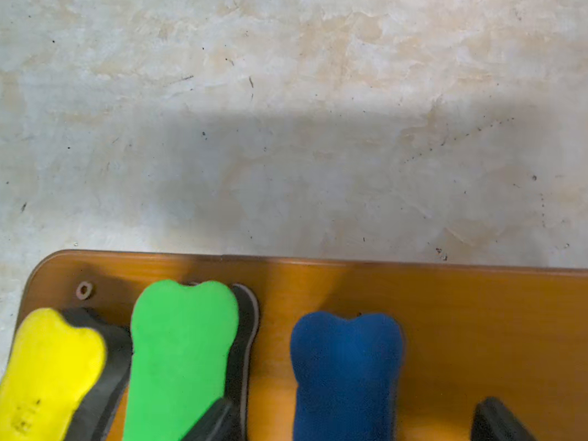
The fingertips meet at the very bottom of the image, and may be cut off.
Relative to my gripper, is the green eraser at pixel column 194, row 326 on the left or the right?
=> Left.
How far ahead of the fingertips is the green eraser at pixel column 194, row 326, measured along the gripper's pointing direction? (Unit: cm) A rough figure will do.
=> 3 cm.
